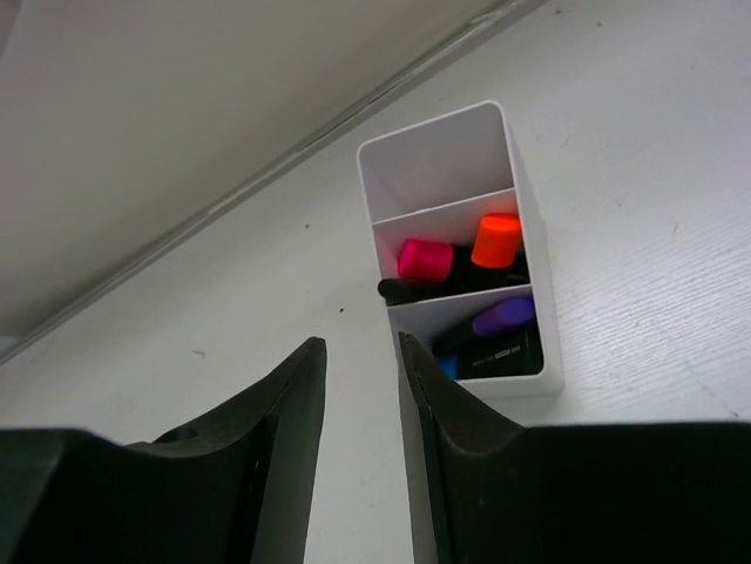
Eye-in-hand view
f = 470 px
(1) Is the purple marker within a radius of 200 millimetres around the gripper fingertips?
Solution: yep
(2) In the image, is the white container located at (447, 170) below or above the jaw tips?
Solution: In the image, the white container located at (447, 170) is above the jaw tips.
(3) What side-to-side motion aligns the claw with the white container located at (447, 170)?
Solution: Roughly 54 millimetres to the right for the white container.
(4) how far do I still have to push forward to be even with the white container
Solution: Roughly 180 millimetres.
